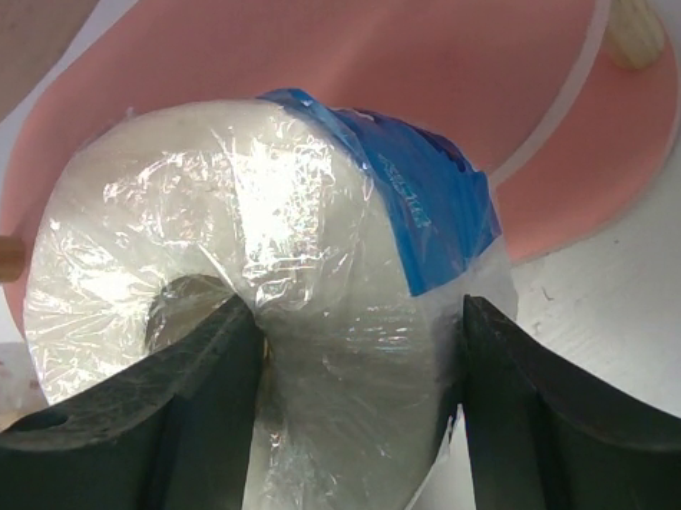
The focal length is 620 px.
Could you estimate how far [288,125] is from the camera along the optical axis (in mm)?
125

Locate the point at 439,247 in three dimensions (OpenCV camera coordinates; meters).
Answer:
(0.021, -0.002, 0.129)

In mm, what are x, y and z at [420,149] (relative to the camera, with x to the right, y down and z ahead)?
(19, -25, 146)

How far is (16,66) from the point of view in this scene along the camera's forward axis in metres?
0.094

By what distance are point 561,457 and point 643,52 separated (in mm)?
311

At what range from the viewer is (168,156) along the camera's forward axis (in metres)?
0.136

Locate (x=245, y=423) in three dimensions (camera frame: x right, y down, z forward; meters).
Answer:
(-0.018, 0.032, 0.120)

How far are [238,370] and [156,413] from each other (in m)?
0.037

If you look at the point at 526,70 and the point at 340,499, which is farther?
the point at 526,70

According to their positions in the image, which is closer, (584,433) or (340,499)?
(584,433)

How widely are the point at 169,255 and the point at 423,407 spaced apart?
0.210 ft

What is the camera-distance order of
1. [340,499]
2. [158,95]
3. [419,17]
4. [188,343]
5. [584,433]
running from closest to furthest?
1. [584,433]
2. [188,343]
3. [340,499]
4. [419,17]
5. [158,95]

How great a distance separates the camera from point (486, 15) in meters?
0.215

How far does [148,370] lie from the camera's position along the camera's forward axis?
0.096 m

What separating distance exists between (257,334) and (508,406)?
59mm

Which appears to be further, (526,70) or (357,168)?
(526,70)

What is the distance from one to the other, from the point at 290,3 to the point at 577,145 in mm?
188

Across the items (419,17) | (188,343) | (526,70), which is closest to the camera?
(188,343)

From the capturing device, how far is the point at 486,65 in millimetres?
215

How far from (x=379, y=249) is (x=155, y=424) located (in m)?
0.059

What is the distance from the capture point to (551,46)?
20.1 centimetres

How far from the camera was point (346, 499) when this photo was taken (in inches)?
5.20

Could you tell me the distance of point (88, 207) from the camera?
0.146m
